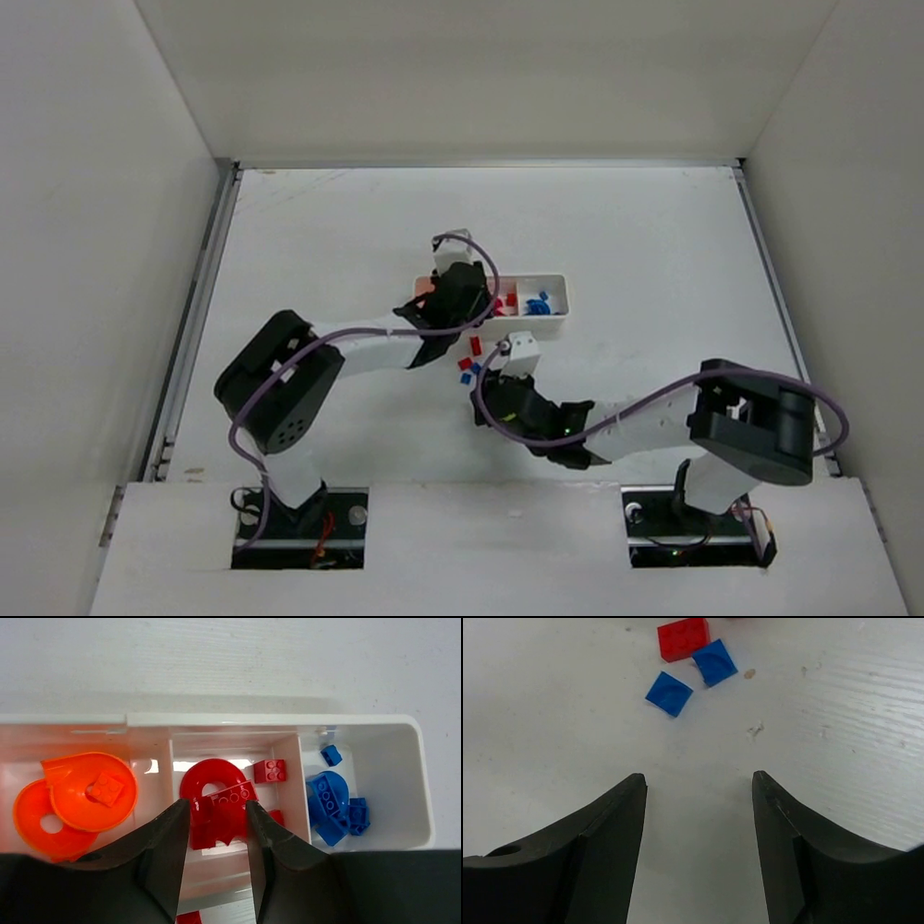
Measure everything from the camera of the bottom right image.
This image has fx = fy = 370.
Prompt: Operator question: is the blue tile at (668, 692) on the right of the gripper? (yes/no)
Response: No.

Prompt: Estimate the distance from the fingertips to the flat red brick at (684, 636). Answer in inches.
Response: Approximately 2.7 inches.

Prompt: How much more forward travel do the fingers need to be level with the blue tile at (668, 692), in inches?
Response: Roughly 1.8 inches ahead of the tips.

